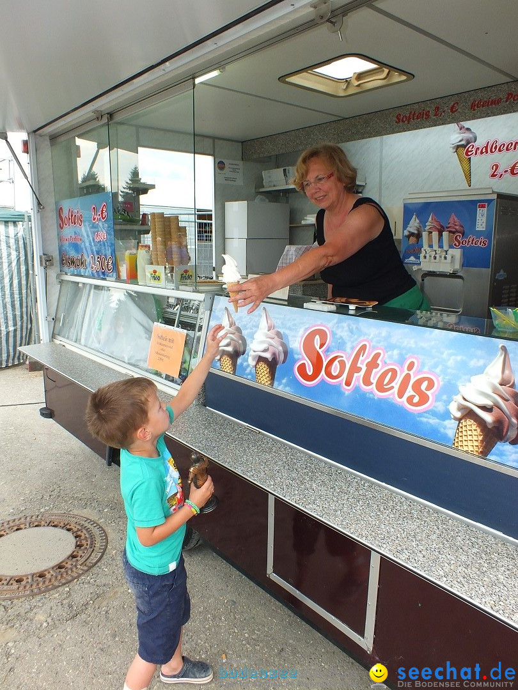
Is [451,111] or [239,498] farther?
[451,111]

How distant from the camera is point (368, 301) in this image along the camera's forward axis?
2266 millimetres

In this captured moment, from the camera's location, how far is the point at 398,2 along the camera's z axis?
2506mm

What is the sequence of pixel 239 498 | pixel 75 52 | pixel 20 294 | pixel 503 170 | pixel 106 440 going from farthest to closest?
pixel 20 294 → pixel 503 170 → pixel 75 52 → pixel 239 498 → pixel 106 440

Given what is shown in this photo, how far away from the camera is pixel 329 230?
2.50 metres

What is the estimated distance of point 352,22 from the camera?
274cm

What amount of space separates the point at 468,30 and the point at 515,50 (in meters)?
0.58

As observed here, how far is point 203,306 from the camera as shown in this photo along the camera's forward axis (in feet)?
9.54

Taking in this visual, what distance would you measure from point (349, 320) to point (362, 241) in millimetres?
430

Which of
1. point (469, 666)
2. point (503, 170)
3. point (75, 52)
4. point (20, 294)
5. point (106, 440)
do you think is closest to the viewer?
point (469, 666)

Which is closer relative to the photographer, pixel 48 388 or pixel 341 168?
pixel 341 168

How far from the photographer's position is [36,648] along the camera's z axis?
2131 millimetres

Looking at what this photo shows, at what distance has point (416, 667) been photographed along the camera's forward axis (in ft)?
4.84

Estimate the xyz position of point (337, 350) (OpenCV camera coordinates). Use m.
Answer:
(0.32, 0.02, 2.03)

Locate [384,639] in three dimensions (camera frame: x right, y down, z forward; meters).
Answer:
(0.40, 0.93, 1.56)

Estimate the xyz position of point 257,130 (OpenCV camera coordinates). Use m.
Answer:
(-0.02, -2.66, 6.09)

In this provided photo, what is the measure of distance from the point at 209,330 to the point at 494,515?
1696mm

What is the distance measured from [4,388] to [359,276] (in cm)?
524

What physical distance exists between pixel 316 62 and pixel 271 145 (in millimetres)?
3015

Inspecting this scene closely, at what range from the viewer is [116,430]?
159cm

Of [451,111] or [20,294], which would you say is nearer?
[451,111]

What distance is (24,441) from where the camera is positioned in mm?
4430

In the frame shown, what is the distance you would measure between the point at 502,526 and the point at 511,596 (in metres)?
0.27
